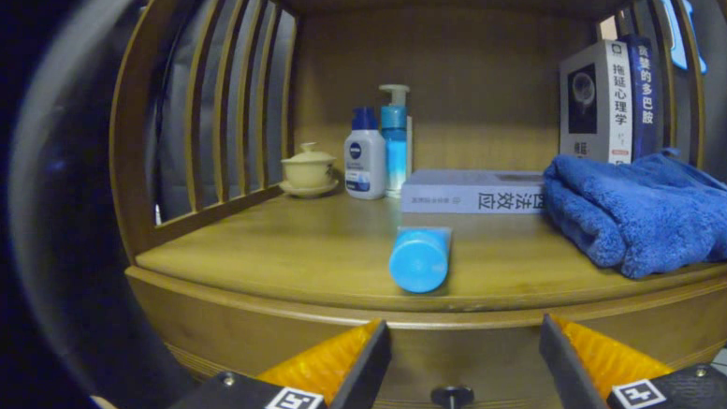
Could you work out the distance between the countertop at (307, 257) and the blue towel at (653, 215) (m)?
about 0.242 meters
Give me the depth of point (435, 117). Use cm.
about 47.2 centimeters
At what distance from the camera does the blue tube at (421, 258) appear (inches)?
about 6.1 inches
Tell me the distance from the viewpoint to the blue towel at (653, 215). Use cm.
about 12.0 centimeters
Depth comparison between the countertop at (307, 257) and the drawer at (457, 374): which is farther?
the countertop
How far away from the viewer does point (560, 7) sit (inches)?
about 13.0 inches
